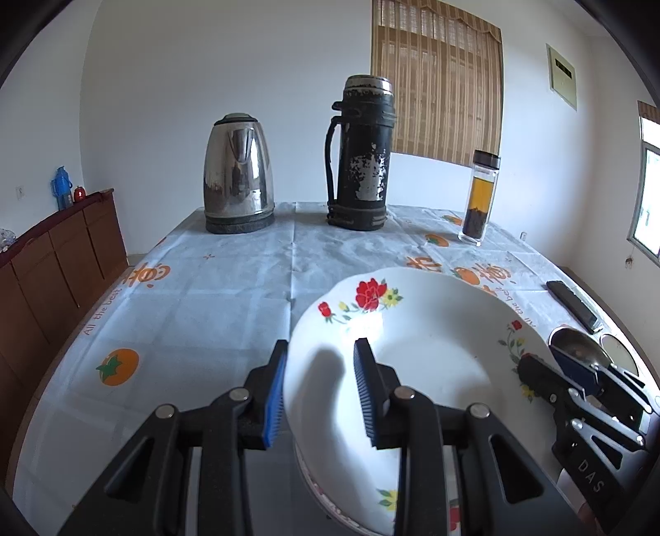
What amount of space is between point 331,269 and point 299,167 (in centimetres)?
148.1

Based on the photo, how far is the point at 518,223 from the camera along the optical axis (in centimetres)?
186.9

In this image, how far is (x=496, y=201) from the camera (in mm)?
1773

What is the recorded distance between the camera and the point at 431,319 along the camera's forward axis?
163mm

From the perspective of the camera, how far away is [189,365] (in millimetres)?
207

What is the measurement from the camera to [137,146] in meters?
1.381

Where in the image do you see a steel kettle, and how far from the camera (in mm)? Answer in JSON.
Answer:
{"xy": [238, 173], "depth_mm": 441}

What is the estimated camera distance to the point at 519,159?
1.546 metres

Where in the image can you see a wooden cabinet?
(54,264)

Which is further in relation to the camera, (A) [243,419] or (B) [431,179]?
(B) [431,179]

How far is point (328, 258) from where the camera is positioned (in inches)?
15.72

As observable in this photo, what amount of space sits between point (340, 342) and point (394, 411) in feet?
0.211

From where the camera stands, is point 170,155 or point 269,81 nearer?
point 269,81

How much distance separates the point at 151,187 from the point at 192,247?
5.796ft

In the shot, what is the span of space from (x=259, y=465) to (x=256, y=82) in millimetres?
1895

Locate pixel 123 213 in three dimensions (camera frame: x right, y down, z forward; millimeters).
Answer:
(-1761, -610, 1664)

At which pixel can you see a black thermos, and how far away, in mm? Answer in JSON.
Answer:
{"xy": [362, 153], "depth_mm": 435}

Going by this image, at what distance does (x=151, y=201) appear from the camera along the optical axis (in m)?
1.647

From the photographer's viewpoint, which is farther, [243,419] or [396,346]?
[396,346]

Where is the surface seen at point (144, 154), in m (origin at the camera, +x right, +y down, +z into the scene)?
(-1.407, -1.008, 1.429)

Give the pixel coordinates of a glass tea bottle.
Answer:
[479,198]
